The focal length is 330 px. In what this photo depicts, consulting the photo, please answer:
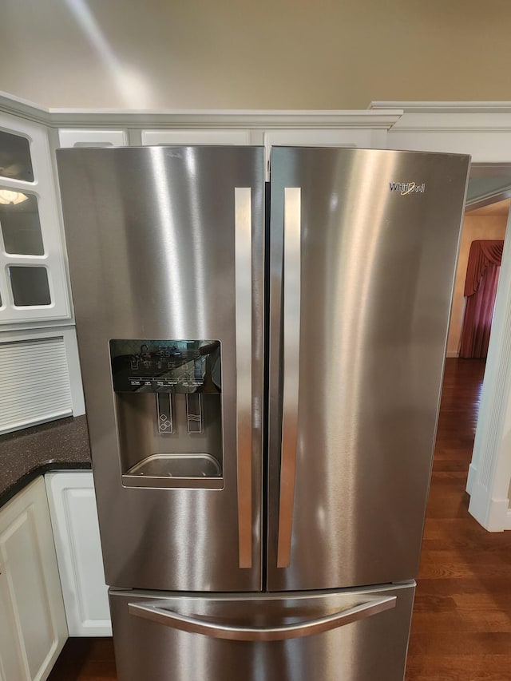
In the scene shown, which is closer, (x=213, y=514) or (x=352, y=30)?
(x=213, y=514)

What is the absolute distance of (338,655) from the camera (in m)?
1.07

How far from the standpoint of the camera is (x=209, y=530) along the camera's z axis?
0.98 metres

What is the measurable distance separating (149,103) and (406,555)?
6.71 feet

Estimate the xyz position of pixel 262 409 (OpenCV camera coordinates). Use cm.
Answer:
(2, 19, 89)

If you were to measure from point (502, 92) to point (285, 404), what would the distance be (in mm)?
1853

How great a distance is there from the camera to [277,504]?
960 mm

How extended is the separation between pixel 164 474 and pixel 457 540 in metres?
2.06

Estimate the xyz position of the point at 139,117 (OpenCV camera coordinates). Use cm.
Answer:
(-45, -86, 127)

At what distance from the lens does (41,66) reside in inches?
56.6

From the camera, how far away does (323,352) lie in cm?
86

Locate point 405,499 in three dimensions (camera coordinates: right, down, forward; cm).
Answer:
(45, 48, 100)

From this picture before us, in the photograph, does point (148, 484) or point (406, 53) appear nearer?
point (148, 484)

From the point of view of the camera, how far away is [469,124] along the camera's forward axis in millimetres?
1482

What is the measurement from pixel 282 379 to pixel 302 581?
670 mm

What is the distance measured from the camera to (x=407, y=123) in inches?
58.1

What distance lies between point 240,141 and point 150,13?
72cm

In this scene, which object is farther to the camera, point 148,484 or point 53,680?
point 53,680

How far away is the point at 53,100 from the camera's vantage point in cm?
147

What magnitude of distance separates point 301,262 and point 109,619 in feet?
5.31

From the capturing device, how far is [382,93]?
60.4 inches
